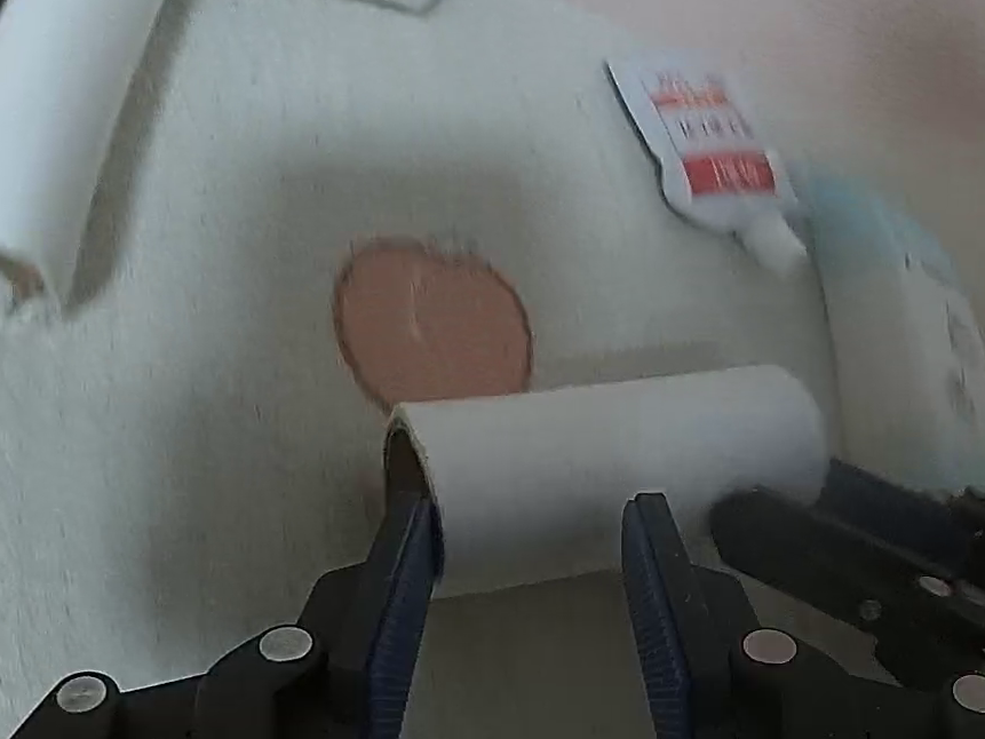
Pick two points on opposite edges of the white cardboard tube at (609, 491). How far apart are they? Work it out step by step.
Actual size ≈ 3.6 cm
Edges: (598, 385), (617, 561)
Size in pixels = √((617 - 598)² + (561 - 385)²) = 177 px
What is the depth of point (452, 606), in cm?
15.2
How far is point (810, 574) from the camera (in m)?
0.127
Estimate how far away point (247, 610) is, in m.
0.130
